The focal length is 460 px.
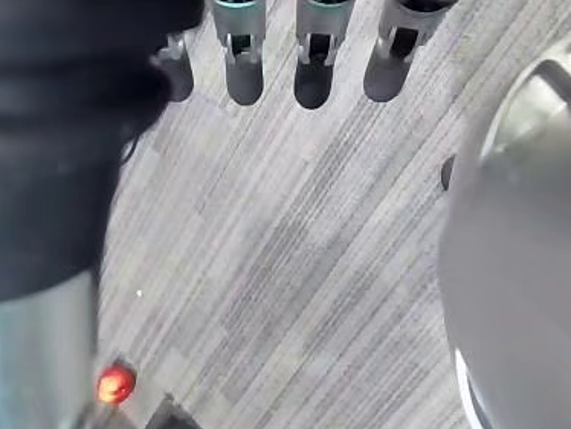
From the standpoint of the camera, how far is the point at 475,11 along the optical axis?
1.800ft

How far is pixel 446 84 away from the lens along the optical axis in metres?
0.576

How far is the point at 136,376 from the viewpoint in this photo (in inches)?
32.99

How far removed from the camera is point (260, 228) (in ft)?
2.322

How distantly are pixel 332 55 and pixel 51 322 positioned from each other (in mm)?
122

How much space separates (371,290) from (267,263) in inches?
6.20

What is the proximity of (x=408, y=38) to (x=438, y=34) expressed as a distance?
1.593 ft

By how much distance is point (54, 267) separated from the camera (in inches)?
2.39

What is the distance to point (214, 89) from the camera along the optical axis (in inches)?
27.56

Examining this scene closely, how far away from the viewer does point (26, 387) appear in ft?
0.218

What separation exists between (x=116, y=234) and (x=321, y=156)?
1.324 feet

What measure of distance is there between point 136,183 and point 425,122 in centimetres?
47.5

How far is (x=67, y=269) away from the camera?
0.207 ft

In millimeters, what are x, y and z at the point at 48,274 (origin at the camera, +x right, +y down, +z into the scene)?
(-32, 8, 61)

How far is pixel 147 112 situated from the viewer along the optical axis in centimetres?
5.7

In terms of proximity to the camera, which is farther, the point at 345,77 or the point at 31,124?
the point at 345,77

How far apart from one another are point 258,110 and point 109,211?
0.633 metres

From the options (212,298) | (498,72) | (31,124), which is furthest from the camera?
(212,298)

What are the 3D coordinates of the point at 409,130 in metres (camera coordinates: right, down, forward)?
(0.158, -0.109, 0.603)

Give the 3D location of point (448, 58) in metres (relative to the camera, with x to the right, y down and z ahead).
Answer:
(0.195, -0.190, 0.569)

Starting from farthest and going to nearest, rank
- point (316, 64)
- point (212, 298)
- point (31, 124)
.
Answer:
point (212, 298), point (316, 64), point (31, 124)

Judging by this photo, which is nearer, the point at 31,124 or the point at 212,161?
the point at 31,124
